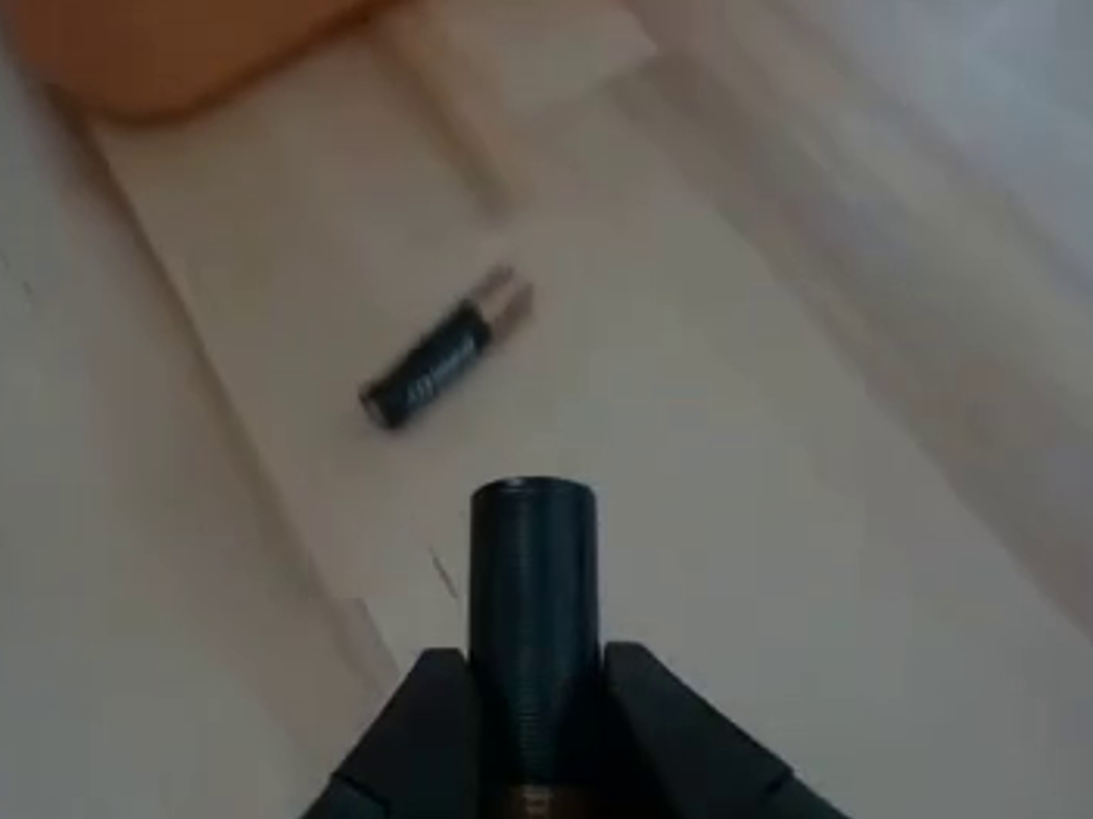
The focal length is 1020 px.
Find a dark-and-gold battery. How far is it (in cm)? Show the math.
Location: (493, 306)
Edges: (373, 420), (524, 280)
Size in the image = sqrt((524 - 373)^2 + (420 - 280)^2) = 206 px
True size: about 4.5 cm
Depth = focal length * true size / size in the image = 1020 * 4.5 / 206 = 22.3 cm
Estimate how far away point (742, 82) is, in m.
0.239
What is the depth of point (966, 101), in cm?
22.7
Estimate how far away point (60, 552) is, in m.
0.208
